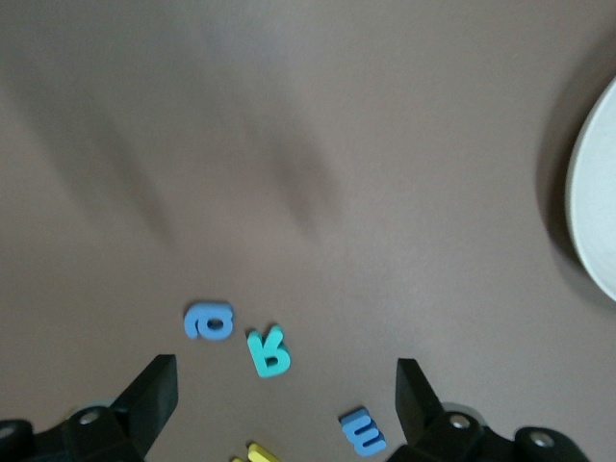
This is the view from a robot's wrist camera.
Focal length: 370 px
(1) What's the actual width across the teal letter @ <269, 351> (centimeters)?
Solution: Something like 2.5 cm.
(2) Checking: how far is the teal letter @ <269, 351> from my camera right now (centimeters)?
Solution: Maybe 26.5 cm.
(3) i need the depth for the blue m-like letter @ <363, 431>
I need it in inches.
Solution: The camera is 11.4 in from the blue m-like letter @ <363, 431>.
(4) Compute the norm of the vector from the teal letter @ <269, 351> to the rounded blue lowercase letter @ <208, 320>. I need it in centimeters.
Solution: About 4.8 cm, straight-line.
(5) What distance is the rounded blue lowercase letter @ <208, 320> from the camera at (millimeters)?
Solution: About 260 mm.
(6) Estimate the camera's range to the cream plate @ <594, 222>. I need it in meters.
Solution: Roughly 0.247 m.
